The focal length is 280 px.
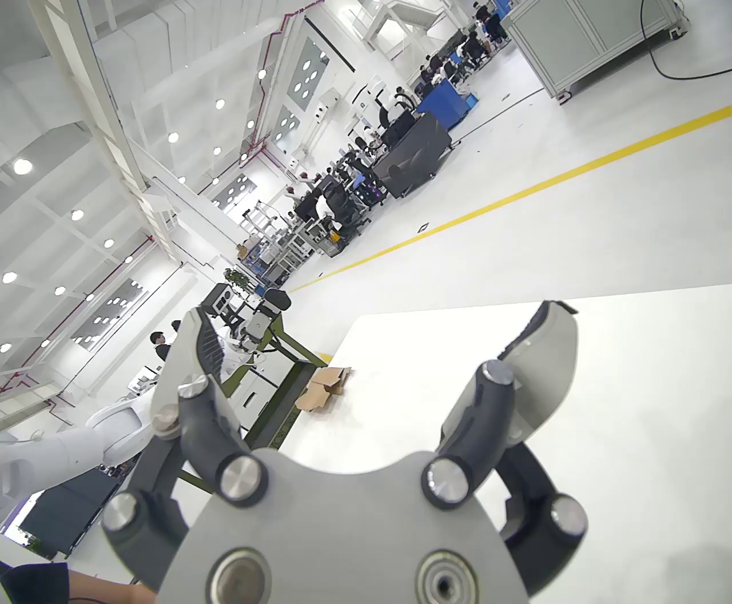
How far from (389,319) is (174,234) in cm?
535.2

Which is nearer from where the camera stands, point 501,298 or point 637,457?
point 637,457

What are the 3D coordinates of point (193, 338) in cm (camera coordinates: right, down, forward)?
(-6.0, 1.7, 9.4)

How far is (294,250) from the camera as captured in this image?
4.334 m

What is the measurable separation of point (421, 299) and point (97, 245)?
5418mm

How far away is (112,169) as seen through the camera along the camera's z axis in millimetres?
3631

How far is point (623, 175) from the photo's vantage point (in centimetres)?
128.4

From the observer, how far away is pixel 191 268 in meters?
4.862

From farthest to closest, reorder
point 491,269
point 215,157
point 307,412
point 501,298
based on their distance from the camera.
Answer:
point 215,157, point 491,269, point 501,298, point 307,412

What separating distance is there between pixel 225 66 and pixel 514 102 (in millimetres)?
4851

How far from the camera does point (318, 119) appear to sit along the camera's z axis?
18.352 ft

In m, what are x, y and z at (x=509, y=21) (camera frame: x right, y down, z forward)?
(1.123, -2.048, 1.910)

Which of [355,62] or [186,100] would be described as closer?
[186,100]

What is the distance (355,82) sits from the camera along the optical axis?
18.927ft

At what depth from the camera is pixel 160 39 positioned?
3.333 meters

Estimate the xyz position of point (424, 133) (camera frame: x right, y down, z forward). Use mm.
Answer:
(670, -1699, 2932)

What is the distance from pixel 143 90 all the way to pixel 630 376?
18.154 feet

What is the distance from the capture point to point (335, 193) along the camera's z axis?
10.869ft

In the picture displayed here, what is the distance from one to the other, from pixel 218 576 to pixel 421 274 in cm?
199.1

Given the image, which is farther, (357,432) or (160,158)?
(160,158)

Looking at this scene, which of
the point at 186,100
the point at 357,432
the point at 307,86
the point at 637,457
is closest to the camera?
the point at 637,457

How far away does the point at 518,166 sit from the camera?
2032mm

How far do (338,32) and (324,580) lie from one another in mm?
7862
